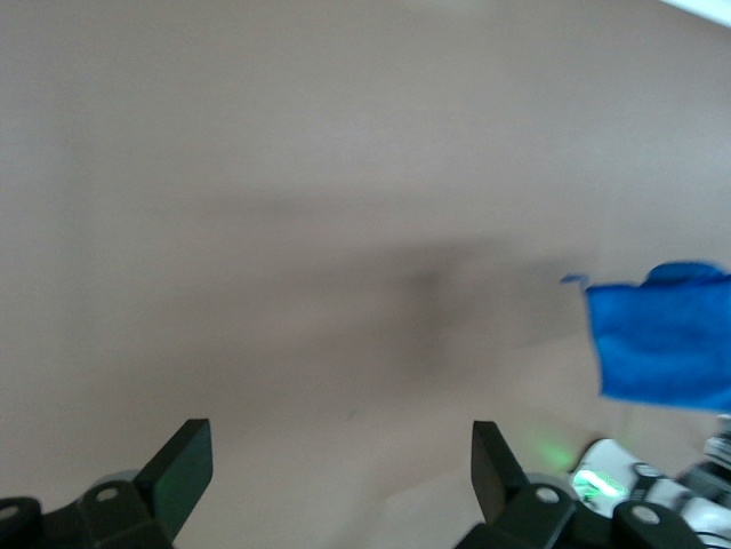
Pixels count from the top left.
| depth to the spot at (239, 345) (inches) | 22 |
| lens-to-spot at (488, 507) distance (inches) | 5 |
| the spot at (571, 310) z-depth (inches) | 36 |
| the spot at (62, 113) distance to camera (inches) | 17 |
